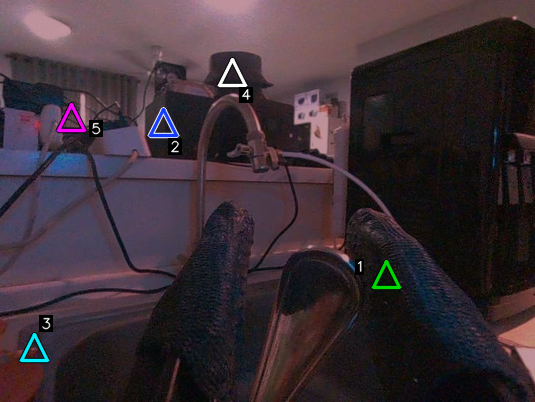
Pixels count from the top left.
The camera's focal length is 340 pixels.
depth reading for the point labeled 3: 15.3in
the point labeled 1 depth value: 2.9in
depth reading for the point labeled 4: 30.3in
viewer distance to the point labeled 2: 26.8in
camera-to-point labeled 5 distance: 20.6in
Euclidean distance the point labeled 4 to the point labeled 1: 30.4in
